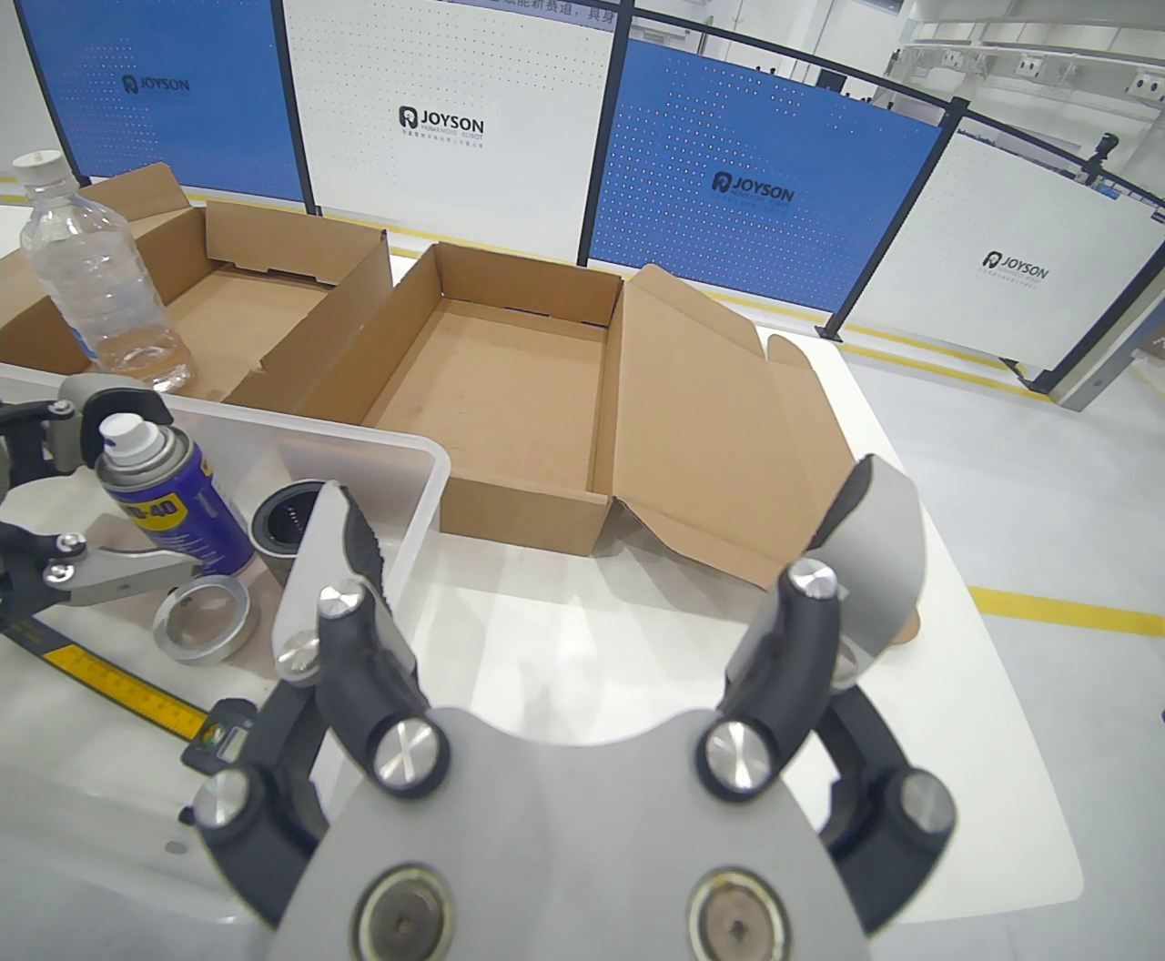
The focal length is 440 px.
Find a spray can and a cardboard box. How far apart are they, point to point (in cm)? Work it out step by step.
Spray can: pixel (156, 471), depth ≈ 19.5 cm
Cardboard box: pixel (564, 389), depth ≈ 43.5 cm
Offset in the image plane ≈ 20.2 cm
Depth offset = 43.5 - 19.5 = 24.0 cm
Straight-line distance = √(offset in the image plane² + depth offset²) = √(20.2² + 24.0²) = 31.4 cm
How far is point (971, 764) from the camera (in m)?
0.258
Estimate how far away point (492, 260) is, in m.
0.476
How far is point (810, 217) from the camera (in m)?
2.060
